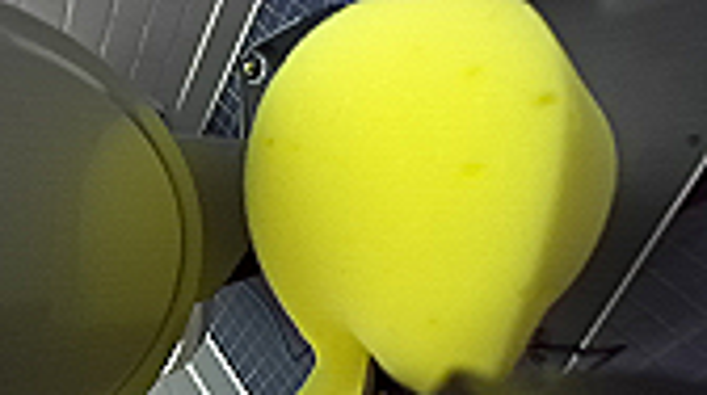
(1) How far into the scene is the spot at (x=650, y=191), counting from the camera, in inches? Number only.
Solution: 14
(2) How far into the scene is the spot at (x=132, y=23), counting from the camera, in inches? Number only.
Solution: 32
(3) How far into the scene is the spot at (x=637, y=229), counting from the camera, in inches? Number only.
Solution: 14
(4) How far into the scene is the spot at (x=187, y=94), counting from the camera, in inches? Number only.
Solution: 39
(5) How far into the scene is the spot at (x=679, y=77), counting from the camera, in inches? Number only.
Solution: 13
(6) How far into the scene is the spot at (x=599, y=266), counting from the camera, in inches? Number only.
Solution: 14
